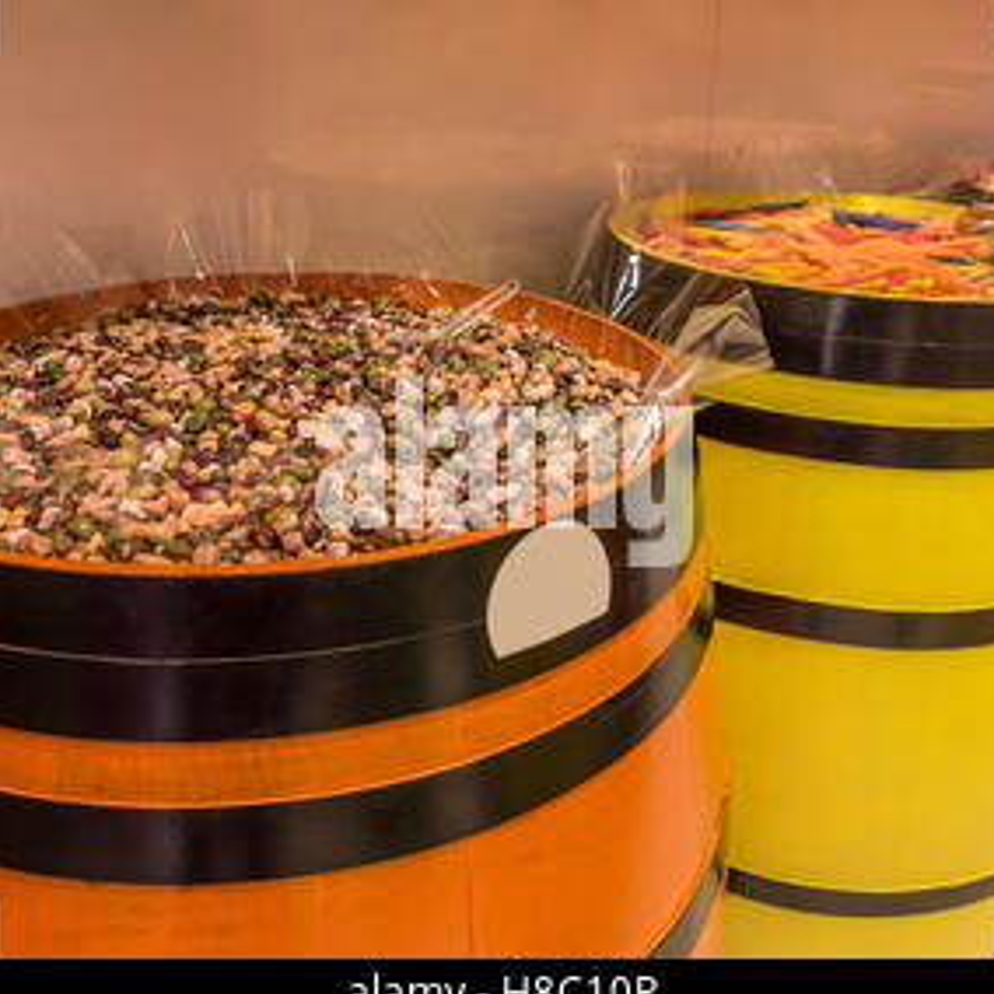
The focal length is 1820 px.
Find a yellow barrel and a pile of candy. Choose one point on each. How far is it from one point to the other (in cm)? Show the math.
Yellow barrel: pixel (908, 603), depth ≈ 176.6 cm
Pile of candy: pixel (208, 428), depth ≈ 135.2 cm
Difference across the image ≈ 63.1 cm
Depth difference = 176.6 - 135.2 = 41.4 cm
Total distance = √(difference across the image² + depth difference²) = √(63.1² + 41.4²) = 75.5 cm
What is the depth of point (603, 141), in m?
2.250
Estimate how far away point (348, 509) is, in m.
1.215
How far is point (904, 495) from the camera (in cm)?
173.6
